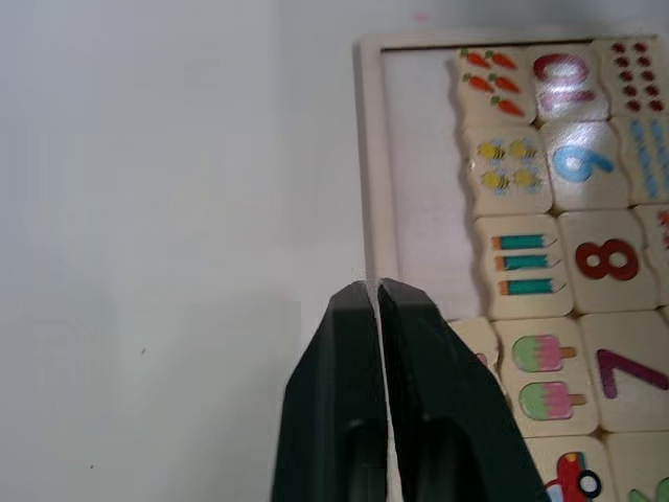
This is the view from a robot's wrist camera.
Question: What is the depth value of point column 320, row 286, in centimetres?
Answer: Approx. 13.9 centimeters.

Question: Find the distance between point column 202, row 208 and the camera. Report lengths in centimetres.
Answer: Approx. 14.9 centimeters.

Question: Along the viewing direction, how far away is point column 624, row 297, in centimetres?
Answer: Approx. 13.2 centimeters.

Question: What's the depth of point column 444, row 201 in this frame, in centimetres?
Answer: Approx. 14.6 centimeters.

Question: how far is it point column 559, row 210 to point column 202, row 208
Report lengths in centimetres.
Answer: Approx. 12.6 centimeters.

